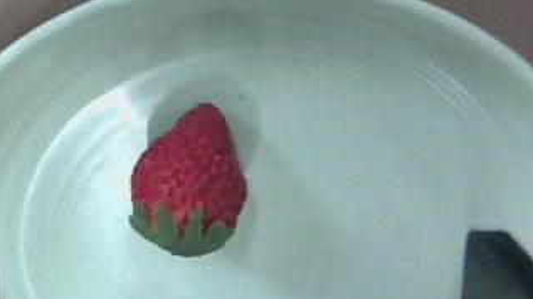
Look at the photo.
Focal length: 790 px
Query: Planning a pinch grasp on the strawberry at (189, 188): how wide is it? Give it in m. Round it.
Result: 0.03
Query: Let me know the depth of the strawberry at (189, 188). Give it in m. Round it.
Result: 0.19
